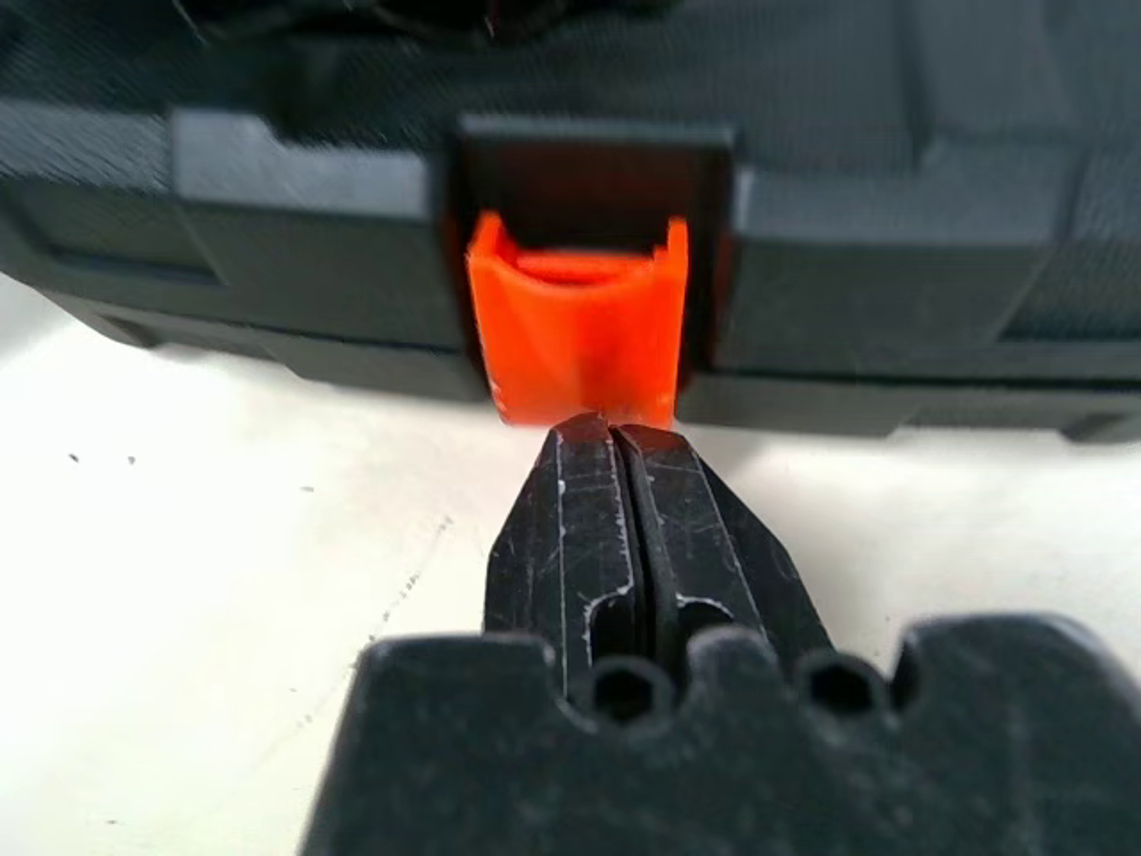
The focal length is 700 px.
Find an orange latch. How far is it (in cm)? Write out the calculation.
Pixel: (580, 329)
Endpoints: (476, 317), (681, 324)
Size in pixels = √((681 - 476)² + (324 - 317)²) = 205 px
Actual size ≈ 2.6 cm
Depth = focal length · actual size / size in pixels = 700 · 2.6 / 205 = 8.9 cm
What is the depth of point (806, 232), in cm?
7.4
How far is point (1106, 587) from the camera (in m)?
0.111
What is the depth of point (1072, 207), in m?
0.071
